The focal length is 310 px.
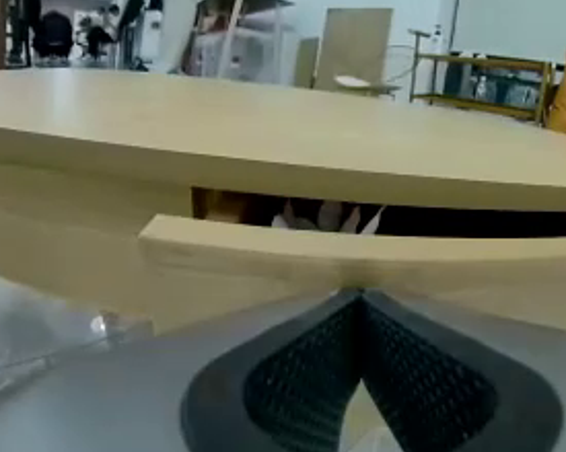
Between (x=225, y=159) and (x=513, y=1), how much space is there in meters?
2.082

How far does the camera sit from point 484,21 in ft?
4.385

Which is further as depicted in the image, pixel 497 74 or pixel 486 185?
pixel 497 74

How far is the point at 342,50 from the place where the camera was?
1985 millimetres

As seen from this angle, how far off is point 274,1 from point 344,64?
2.551 ft

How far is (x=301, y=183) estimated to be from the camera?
0.142m

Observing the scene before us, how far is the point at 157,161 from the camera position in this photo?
13.8cm

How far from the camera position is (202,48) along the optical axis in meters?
2.528

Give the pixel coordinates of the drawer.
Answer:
(425, 257)

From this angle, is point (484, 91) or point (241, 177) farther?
point (484, 91)

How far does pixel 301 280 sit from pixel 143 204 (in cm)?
9.1

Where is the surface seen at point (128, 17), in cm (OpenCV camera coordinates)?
(-116.4, -136.0, 183.4)

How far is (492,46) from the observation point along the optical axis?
4.445 feet

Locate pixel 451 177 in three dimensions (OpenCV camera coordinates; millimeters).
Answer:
(76, -20, 128)

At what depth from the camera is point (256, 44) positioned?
2.447 metres

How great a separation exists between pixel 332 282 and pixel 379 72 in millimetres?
2076

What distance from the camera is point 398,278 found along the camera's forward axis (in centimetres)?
10.9
